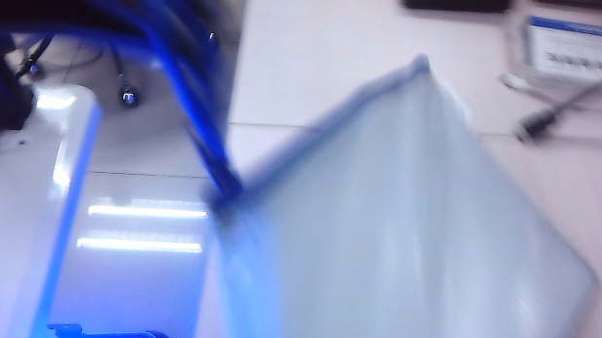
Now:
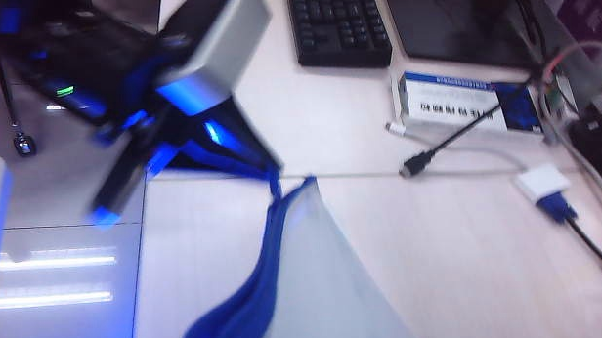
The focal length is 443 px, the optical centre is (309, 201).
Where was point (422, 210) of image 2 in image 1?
[538, 180]
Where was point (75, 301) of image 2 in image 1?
[163, 247]
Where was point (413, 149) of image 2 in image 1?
[534, 108]
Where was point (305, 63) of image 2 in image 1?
[409, 3]
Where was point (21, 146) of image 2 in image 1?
[126, 96]
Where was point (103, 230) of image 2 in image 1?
[196, 183]
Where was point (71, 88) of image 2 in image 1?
moved
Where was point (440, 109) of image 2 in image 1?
[570, 62]
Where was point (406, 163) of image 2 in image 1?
[523, 124]
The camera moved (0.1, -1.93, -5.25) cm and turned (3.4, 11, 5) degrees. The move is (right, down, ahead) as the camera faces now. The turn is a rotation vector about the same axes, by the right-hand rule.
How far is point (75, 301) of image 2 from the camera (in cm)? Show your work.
Match in image 1: (163, 247)
Lens distortion: small
Corrected for the turn = (163, 247) rotated by (-3.4, -11, -5) degrees = (66, 297)
Parallax in x = 66 - 75 = -9 px, too small to triangulate
Depth by eye ≈ 113.2 cm
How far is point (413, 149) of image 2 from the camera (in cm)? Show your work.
Match in image 1: (534, 108)
Lens distortion: small
Corrected for the turn = (534, 108) rotated by (-3.4, -11, -5) degrees = (427, 127)
Parallax in y = 127 - 149 = -22 px
Pixels from centre = 127 - 201 = -74 px
Depth = (focal length * move down - pixels from centre * move ahead) / parallax = (443 * (-1.93) - (-74) * (-5.25)) / (-22) = (-854.99 - 388.5) / (-22) = -1243.49 / (-22) = 56.5 cm
